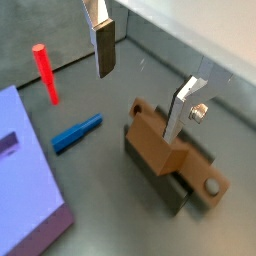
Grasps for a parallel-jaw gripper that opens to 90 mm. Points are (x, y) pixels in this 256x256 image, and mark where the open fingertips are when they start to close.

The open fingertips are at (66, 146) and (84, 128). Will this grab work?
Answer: No

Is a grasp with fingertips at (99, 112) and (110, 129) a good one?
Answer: No

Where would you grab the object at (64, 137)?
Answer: [[60, 130], [94, 140]]

